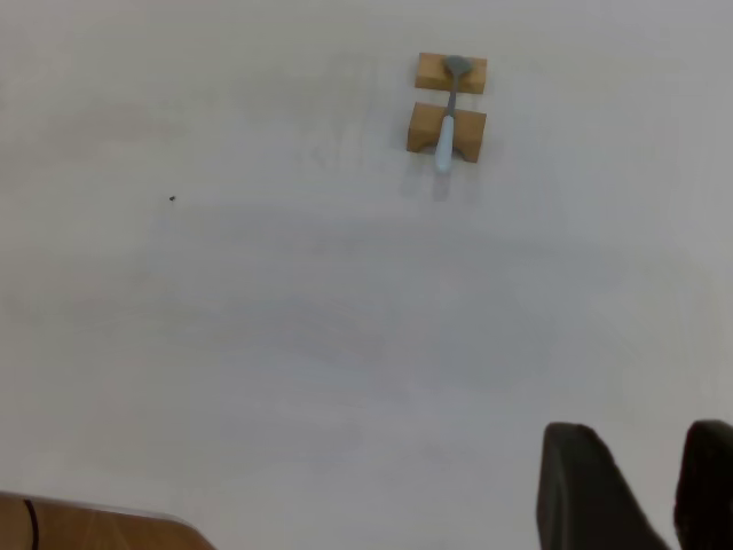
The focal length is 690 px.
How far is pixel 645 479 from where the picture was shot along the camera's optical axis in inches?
18.22

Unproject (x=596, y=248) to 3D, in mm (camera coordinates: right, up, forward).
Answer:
(185, 26, 551)

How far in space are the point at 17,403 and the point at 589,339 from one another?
1.330 feet

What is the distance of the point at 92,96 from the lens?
24.45 inches

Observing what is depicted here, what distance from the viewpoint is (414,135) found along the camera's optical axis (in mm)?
583

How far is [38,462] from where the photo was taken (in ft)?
1.52

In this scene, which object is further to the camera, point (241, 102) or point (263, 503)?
point (241, 102)

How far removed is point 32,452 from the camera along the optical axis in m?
0.47

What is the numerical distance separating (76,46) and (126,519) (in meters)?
0.44

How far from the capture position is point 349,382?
49.3 centimetres

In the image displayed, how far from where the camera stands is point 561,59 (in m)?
0.65

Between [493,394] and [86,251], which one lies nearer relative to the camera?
[493,394]

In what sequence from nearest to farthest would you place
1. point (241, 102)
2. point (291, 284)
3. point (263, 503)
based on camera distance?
point (263, 503) → point (291, 284) → point (241, 102)

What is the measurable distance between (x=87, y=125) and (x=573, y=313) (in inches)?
17.01

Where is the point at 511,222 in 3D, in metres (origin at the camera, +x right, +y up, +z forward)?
(0.121, 0.047, 0.561)

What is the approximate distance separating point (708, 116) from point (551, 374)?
0.30 metres

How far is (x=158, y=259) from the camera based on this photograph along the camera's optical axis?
21.28 inches

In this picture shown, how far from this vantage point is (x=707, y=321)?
0.52 metres

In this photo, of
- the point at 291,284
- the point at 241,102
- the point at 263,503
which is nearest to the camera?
the point at 263,503

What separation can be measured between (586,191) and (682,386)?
0.17m

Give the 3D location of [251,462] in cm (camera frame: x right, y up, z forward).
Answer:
(-7.3, -12.0, 46.5)

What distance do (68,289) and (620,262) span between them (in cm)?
42.2

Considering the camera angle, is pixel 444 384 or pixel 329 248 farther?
pixel 329 248
